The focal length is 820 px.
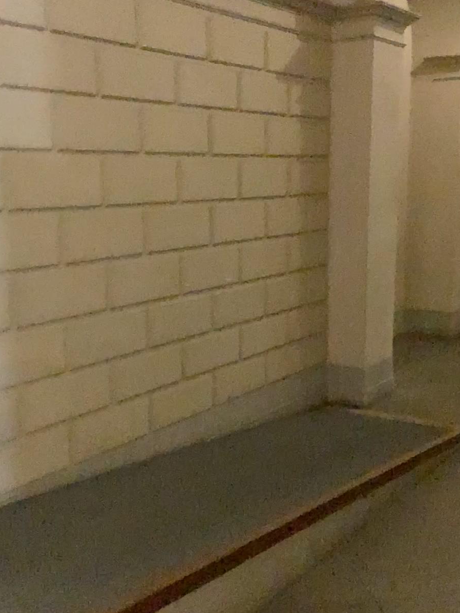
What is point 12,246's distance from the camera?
3.92 meters

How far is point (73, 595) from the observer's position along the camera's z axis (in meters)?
2.99

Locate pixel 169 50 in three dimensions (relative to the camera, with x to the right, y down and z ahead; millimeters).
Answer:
(-346, -1464, 4757)

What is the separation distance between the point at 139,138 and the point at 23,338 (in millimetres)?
1342

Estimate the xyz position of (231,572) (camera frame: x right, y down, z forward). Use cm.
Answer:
(0, 111, 339)

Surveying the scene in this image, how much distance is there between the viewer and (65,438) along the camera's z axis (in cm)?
433

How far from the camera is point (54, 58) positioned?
160 inches

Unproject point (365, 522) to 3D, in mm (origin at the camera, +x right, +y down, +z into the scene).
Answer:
(740, 1183, 4441)

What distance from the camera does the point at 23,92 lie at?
3923 millimetres

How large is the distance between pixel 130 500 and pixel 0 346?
102 cm

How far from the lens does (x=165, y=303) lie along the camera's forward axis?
16.1 ft

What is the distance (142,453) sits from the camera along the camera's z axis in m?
4.87

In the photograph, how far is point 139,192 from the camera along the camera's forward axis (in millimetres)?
4646

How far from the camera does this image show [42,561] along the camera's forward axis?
3317 millimetres
